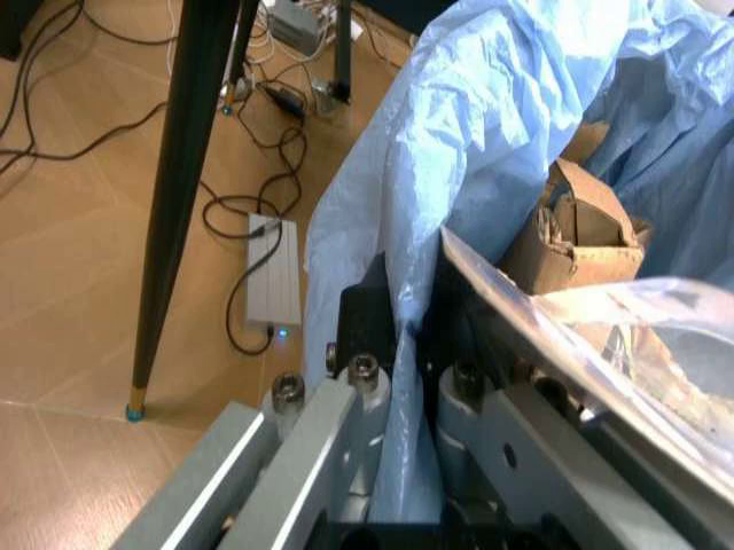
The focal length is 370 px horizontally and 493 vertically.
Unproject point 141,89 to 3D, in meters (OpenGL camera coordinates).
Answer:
(-0.635, 0.412, -1.054)

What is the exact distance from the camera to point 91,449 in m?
0.67

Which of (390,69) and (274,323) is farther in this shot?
(390,69)

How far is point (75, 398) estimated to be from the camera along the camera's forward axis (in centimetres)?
68.8

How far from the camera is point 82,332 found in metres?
0.74

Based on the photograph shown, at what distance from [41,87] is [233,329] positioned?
68.0 centimetres

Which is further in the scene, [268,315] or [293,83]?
[293,83]

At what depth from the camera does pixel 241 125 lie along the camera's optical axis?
45.70 inches

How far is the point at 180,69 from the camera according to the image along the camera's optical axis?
1.124ft

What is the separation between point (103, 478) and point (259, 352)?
33.5 cm

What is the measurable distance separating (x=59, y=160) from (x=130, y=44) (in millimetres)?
406

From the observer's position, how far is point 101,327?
75.5 cm

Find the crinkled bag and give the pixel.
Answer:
[483,126]

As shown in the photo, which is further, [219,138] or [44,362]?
[219,138]

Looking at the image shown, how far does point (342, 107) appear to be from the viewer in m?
1.42

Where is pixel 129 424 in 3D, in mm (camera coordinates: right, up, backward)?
(-447, -206, -705)

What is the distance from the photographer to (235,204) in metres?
1.02

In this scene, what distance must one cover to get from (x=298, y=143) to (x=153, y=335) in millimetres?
792
